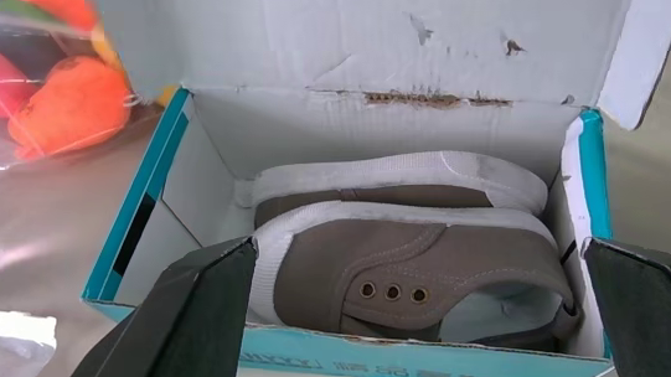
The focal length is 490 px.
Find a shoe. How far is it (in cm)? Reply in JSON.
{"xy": [438, 179], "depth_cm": 23.4}
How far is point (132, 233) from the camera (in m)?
0.216
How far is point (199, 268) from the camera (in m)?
0.078
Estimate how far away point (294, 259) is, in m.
0.222
